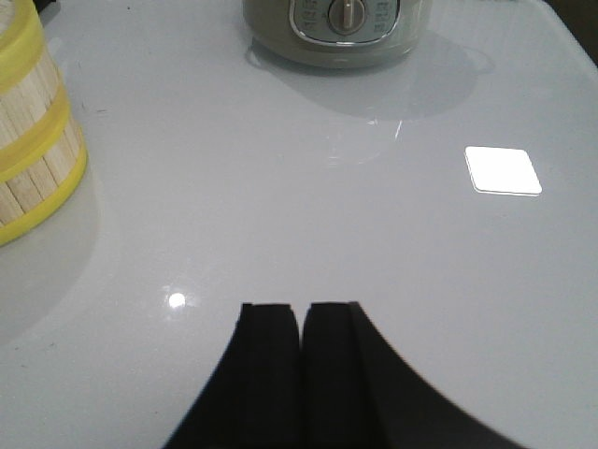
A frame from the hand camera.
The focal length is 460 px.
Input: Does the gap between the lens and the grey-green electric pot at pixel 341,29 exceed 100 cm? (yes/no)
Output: No
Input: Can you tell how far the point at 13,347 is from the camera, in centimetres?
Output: 32.1
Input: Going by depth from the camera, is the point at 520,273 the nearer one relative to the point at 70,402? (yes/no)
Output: No
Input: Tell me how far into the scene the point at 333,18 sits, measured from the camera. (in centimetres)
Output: 50.3
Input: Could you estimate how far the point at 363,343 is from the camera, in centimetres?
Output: 10.2
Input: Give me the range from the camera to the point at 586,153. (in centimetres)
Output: 49.0
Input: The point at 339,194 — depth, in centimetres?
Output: 42.7
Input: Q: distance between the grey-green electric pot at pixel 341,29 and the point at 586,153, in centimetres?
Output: 29.3
